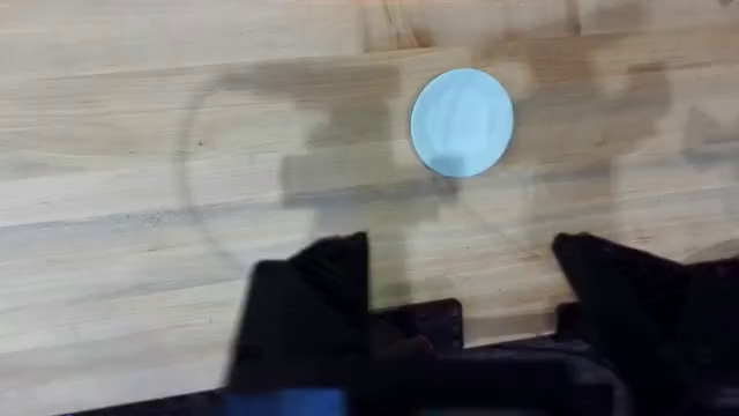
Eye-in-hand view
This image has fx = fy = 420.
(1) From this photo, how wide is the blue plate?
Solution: about 4.6 inches
